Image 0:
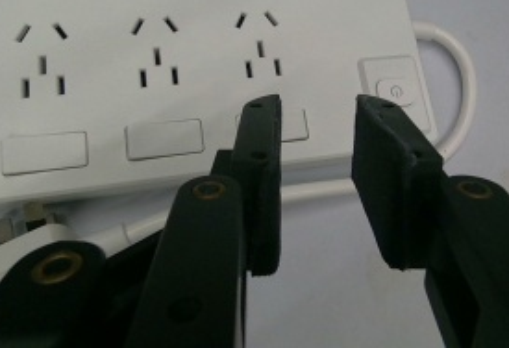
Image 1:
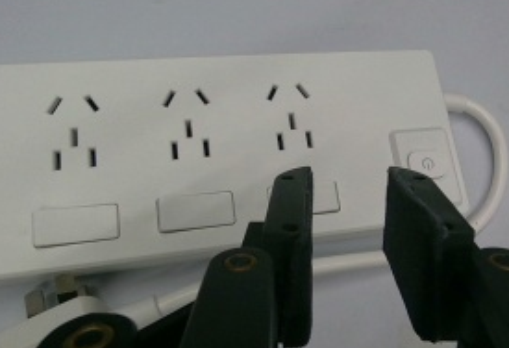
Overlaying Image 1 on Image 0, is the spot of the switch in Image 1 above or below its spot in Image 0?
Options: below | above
below
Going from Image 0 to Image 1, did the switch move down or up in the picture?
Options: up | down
down
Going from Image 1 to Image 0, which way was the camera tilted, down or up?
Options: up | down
down
